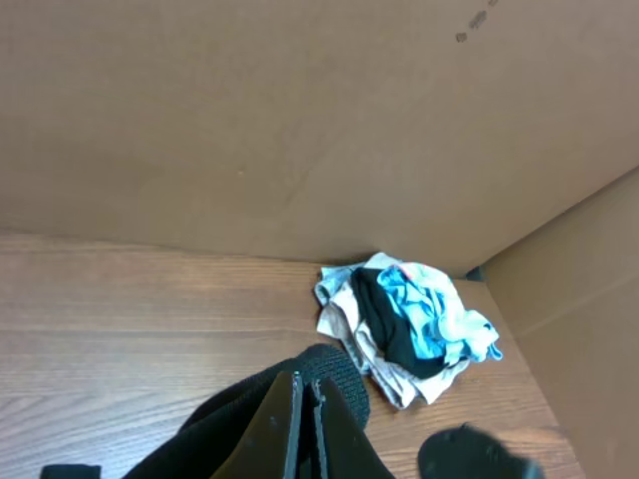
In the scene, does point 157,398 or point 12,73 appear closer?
point 12,73

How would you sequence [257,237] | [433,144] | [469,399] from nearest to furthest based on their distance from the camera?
[433,144]
[257,237]
[469,399]

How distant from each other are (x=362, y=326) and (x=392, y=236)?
221 millimetres

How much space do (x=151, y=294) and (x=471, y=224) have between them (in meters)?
0.651

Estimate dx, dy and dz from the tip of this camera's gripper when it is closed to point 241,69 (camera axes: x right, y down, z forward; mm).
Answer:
(-85, -225, 390)

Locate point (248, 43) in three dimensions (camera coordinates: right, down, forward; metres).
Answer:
(-0.076, -0.209, 0.458)

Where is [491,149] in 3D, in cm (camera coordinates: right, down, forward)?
(28.4, -14.8, 71.8)

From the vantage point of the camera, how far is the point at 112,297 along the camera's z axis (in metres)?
0.648

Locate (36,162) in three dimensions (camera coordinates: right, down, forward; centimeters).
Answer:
(-35.7, -9.7, 53.4)

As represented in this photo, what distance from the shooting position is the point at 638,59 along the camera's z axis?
61.7cm

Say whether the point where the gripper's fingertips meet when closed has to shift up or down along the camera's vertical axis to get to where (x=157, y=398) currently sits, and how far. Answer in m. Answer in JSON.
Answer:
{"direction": "down", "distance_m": 0.186}

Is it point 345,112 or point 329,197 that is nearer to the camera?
point 345,112

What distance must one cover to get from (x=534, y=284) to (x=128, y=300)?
939mm

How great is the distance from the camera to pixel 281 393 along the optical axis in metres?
0.081

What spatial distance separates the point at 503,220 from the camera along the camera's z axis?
942mm

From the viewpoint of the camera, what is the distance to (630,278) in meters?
0.917

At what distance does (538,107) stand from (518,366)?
2.168 feet

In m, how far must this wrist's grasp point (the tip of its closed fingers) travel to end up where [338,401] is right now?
0.019

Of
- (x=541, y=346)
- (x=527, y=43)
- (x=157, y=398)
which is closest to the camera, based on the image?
(x=527, y=43)

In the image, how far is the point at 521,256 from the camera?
1.122 m

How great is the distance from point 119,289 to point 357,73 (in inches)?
18.55

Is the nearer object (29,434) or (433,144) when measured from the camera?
(29,434)

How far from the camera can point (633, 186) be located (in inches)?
36.19

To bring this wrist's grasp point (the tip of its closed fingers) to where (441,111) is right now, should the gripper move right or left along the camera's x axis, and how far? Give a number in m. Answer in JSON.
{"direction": "right", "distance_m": 0.175}

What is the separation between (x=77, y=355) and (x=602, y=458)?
41.30 inches

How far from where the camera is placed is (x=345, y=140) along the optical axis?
2.041 ft

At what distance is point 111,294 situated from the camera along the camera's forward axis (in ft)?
2.125
